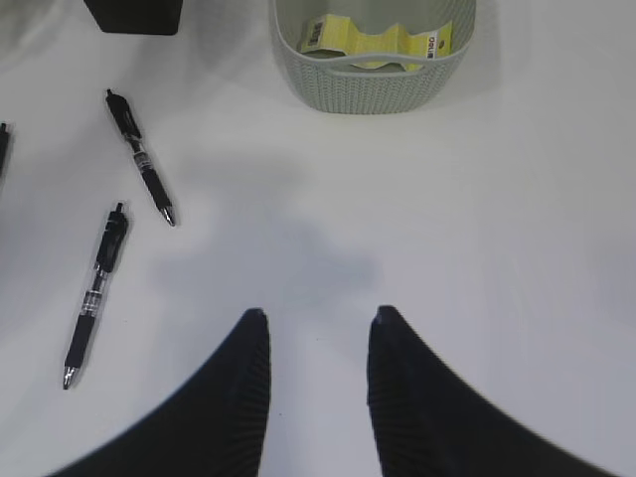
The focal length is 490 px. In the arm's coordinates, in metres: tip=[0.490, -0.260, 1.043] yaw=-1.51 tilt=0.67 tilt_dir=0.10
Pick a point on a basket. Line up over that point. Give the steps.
Basket: pixel (334, 86)
Going straight down, the gripper lands at: (321, 334)
Gap right in the image ≈ 0.013 m
Gap up in the image ≈ 0.189 m
Image right, in the arm's axes = (cos(yaw), sin(yaw)) = (cos(-1.51), sin(-1.51)) = (0.061, -0.998)
Image up, in the arm's axes = (-sin(yaw), cos(yaw)) = (0.998, 0.061)
Move = gap right × image right + gap up × image up = 0.013 × (0.061, -0.998) + 0.189 × (0.998, 0.061) = (0.189, -0.001) m
New position = tip + move = (0.490, -0.260) + (0.189, -0.001) = (0.679, -0.261) m
Distance to move = √(0.189² + (-0.001)²) = 0.189 m
Already lined up (within 0.02 m)? 0.189 ≥ 0.02, so no
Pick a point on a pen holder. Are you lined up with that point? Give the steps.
Pen holder: pixel (140, 17)
Going straight down, the gripper lands at: (321, 334)
Gap right in the image ≈ -0.161 m
Gap up in the image ≈ 0.286 m
Image right, in the arm's axes = (cos(yaw), sin(yaw)) = (cos(-1.51), sin(-1.51)) = (0.061, -0.998)
Image up, in the arm's axes = (-sin(yaw), cos(yaw)) = (0.998, 0.061)
Move = gap right × image right + gap up × image up = -0.161 × (0.061, -0.998) + 0.286 × (0.998, 0.061) = (0.276, 0.178) m
New position = tip + move = (0.490, -0.260) + (0.276, 0.178) = (0.766, -0.082) m
Distance to move = √(0.276² + 0.178²) = 0.328 m
Lined up (within 0.02 m)? 0.328 ≥ 0.02, so no
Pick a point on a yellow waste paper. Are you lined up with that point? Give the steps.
Yellow waste paper: pixel (330, 32)
Going straight down, the gripper lands at: (321, 334)
Gap right in the image ≈ 0.012 m
Gap up in the image ≈ 0.267 m
Image right, in the arm's axes = (cos(yaw), sin(yaw)) = (cos(-1.51), sin(-1.51)) = (0.061, -0.998)
Image up, in the arm's axes = (-sin(yaw), cos(yaw)) = (0.998, 0.061)
Move = gap right × image right + gap up × image up = 0.012 × (0.061, -0.998) + 0.267 × (0.998, 0.061) = (0.267, 0.004) m
New position = tip + move = (0.490, -0.260) + (0.267, 0.004) = (0.757, -0.256) m
Distance to move = √(0.267² + 0.004²) = 0.267 m
Lined up (within 0.02 m)? 0.267 ≥ 0.02, so no
